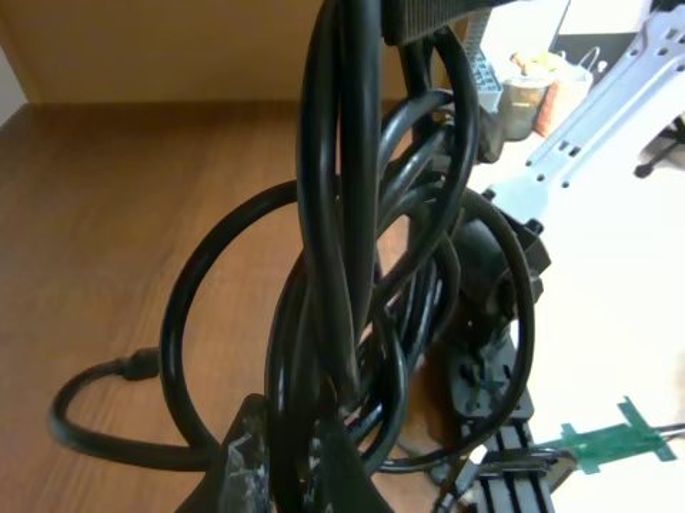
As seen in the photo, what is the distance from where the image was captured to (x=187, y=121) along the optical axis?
2.749 feet

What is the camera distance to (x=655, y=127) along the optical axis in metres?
0.37

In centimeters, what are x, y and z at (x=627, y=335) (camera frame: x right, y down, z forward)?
(91.4, 25.6, 158.0)

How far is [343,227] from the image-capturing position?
3.74 inches

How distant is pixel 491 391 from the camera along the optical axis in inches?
16.96

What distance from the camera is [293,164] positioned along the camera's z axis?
2.434 feet

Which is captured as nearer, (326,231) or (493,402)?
(326,231)

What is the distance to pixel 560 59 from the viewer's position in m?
2.35

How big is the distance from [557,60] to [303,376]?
2656 millimetres

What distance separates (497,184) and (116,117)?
2.462 ft

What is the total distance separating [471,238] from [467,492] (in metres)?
0.20

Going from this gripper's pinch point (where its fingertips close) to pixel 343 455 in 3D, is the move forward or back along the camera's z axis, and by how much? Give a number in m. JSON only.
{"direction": "back", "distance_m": 0.026}

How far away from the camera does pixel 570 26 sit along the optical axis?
91.94 inches

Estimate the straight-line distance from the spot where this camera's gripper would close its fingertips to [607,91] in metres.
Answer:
0.38

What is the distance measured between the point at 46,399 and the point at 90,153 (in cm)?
47.6

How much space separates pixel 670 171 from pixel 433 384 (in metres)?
2.32

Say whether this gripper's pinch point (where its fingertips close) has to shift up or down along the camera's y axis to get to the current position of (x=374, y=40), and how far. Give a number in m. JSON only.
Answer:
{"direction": "up", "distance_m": 0.073}

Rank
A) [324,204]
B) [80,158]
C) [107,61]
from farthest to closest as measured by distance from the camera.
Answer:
[107,61], [80,158], [324,204]

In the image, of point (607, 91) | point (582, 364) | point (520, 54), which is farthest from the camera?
point (520, 54)

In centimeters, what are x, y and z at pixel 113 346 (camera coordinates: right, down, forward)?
(-24.9, 9.9, 48.1)

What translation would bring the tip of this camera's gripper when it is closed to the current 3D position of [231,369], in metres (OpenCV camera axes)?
(-0.105, 0.083, 0.375)

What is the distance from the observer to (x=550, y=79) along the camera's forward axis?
2271 millimetres

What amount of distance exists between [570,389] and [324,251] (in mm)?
1545

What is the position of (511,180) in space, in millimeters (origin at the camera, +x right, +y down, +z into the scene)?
(136, -62, 389)

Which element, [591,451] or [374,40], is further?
[591,451]

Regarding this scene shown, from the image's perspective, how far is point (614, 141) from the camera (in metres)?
0.37

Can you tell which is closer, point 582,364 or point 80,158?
point 80,158
